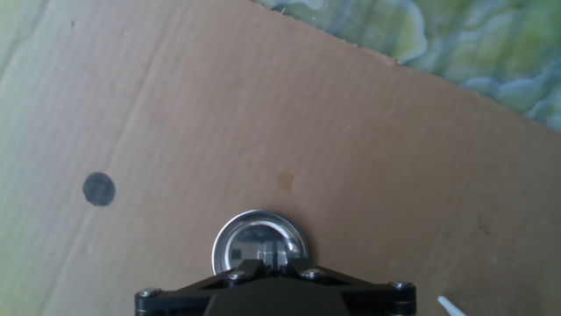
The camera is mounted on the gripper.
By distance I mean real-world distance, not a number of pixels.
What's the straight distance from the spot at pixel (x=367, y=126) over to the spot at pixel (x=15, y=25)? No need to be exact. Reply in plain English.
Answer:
I'd say 0.24 meters.
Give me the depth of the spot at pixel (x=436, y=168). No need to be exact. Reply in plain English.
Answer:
The spot at pixel (x=436, y=168) sits about 0.27 meters away.
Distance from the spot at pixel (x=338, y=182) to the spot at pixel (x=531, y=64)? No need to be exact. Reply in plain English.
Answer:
They're about 0.16 meters apart.
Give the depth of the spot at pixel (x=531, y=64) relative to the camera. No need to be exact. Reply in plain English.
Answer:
Close to 0.28 meters.
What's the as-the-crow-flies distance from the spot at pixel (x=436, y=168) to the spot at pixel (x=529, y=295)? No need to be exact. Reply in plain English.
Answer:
Just about 0.11 meters.
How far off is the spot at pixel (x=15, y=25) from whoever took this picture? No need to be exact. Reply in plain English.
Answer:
Depth: 0.26 meters.
